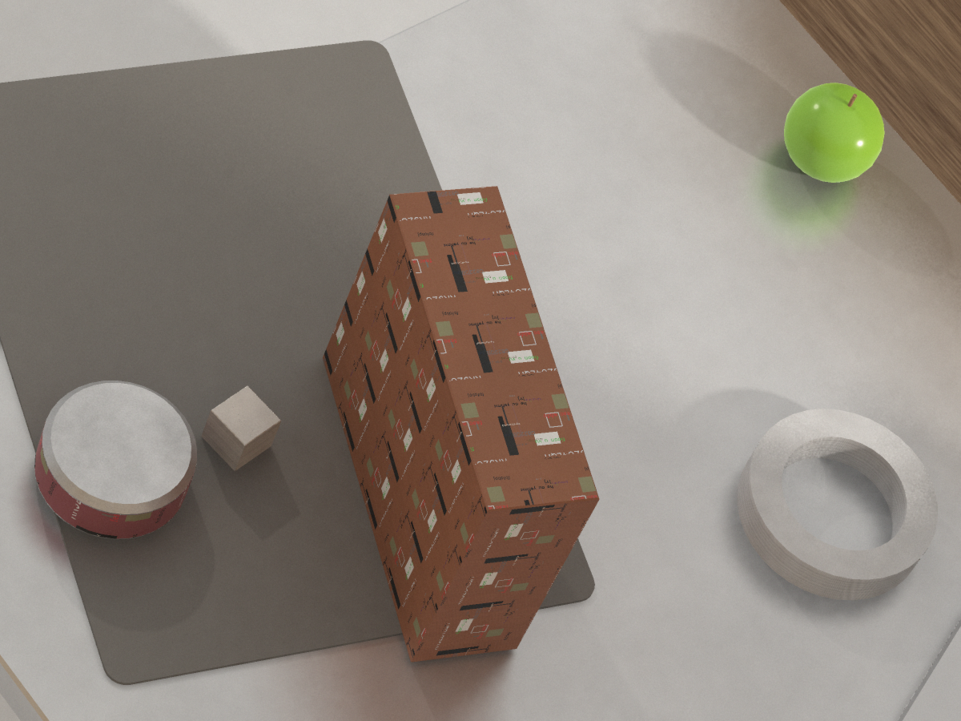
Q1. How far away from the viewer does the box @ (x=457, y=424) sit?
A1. about 1.91 meters

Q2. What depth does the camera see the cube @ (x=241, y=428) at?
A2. about 2.03 meters

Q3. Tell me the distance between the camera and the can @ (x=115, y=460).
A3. about 1.99 meters

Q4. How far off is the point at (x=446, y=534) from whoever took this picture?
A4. about 1.94 meters

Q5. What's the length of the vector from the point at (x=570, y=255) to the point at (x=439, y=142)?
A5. about 0.11 meters

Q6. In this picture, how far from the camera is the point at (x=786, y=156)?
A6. about 2.28 meters

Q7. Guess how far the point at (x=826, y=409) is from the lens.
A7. about 2.15 meters

